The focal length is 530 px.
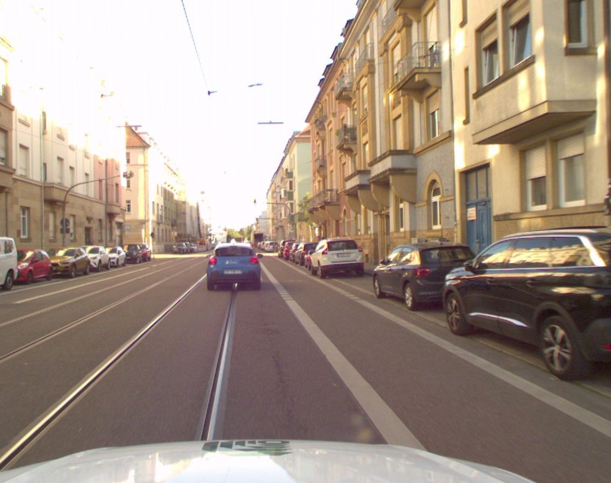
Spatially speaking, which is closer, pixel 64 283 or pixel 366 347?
pixel 366 347

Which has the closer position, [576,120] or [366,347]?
[366,347]

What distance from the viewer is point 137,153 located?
69629mm

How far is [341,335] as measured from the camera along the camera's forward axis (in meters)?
8.78

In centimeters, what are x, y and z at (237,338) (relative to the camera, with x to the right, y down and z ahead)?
(-111, 150, 833)

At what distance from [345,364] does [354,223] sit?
30190 millimetres

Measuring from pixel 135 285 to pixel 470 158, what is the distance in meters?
12.4

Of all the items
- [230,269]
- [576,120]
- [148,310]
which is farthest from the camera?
[230,269]

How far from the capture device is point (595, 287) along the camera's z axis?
19.1ft

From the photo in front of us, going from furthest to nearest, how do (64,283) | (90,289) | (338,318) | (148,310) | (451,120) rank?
1. (64,283)
2. (451,120)
3. (90,289)
4. (148,310)
5. (338,318)

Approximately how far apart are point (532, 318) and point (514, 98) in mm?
7759

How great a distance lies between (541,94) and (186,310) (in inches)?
348

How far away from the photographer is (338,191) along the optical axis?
4124 cm

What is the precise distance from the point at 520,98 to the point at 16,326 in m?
11.9

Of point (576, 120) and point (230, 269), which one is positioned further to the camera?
point (230, 269)

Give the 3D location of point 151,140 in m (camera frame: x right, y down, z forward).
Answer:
(-22.94, -14.72, 76.04)

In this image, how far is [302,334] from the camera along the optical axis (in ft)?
28.9

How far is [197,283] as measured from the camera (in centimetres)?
1932

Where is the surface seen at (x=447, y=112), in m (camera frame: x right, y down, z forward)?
(4.93, -4.58, 19.88)

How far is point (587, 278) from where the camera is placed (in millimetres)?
5929

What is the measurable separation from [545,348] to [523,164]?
374 inches

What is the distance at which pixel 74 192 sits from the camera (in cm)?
3759

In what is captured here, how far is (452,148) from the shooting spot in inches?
773
